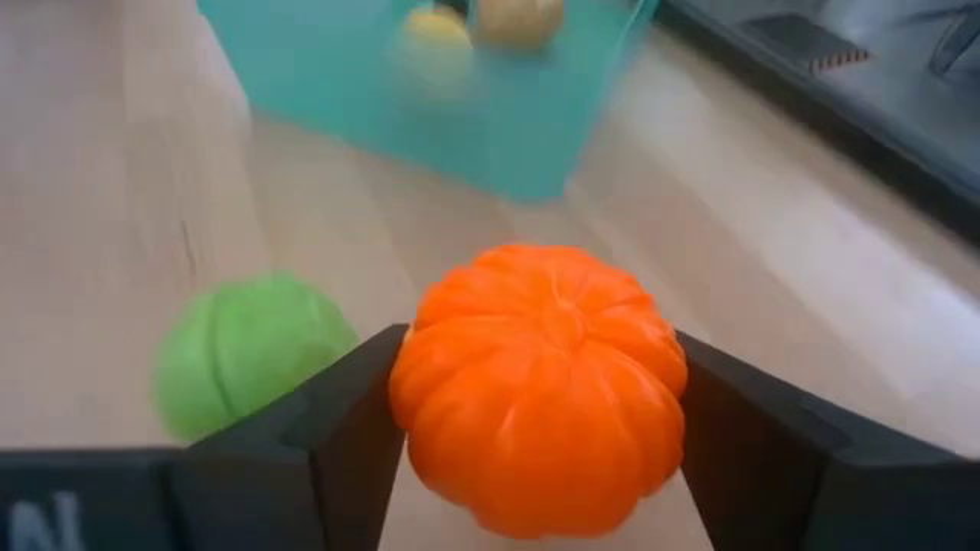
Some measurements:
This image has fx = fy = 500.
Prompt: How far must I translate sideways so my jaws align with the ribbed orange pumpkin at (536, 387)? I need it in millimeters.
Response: Left: 3 mm.

